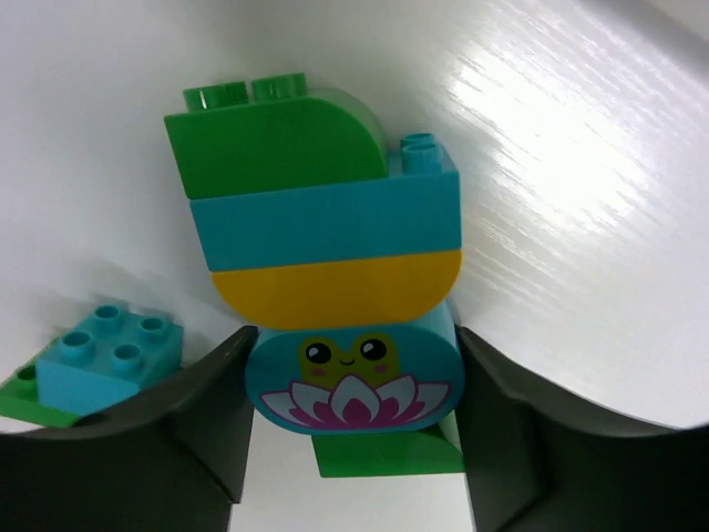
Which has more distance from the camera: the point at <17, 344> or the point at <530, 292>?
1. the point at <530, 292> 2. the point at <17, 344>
2.
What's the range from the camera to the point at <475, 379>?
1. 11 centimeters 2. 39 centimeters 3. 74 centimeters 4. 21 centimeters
1.
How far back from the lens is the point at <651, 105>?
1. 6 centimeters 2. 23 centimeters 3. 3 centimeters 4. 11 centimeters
4.
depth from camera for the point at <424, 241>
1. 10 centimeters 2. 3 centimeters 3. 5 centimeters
1.
